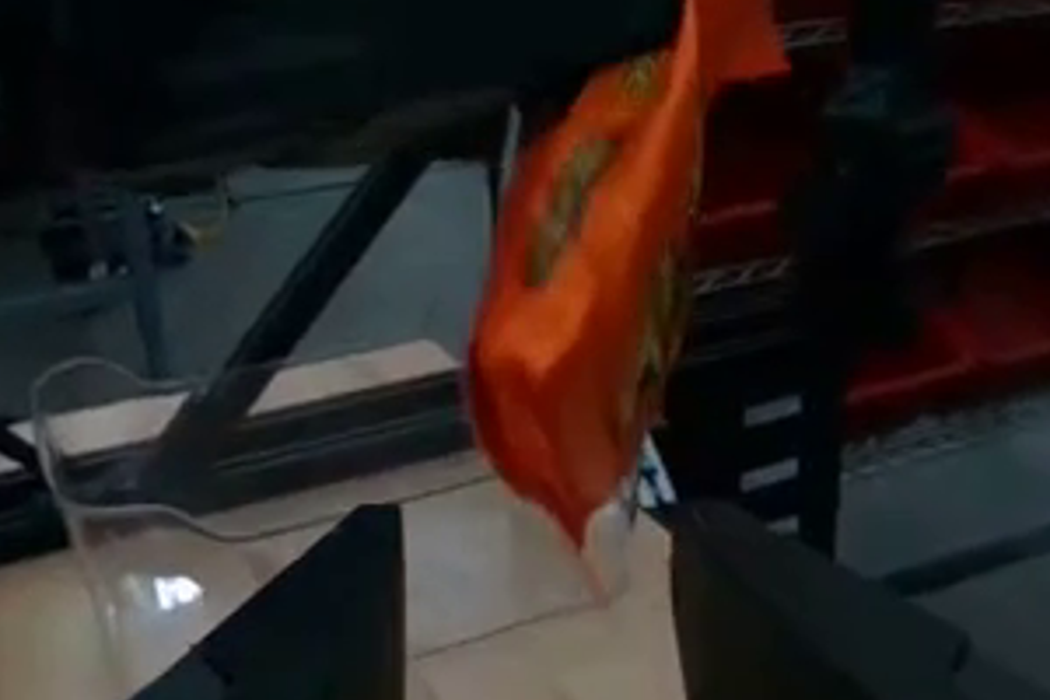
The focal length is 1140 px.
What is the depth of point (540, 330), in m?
0.111
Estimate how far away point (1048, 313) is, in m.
2.024
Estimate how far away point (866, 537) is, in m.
2.052
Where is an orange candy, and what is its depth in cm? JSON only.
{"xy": [596, 211], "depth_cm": 11.8}
